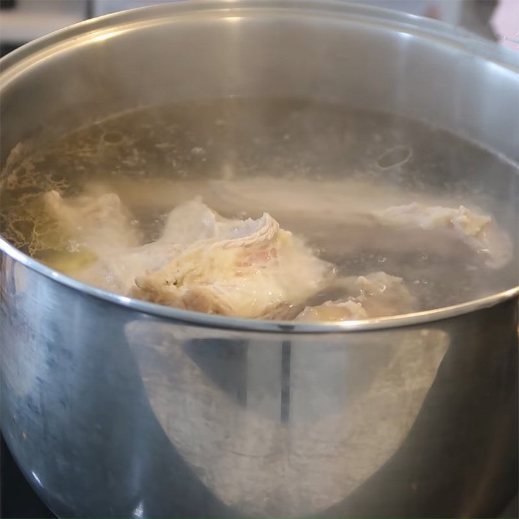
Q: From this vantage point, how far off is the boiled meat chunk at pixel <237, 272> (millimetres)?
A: about 544 millimetres
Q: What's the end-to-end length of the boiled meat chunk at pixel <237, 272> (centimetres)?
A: about 10 centimetres
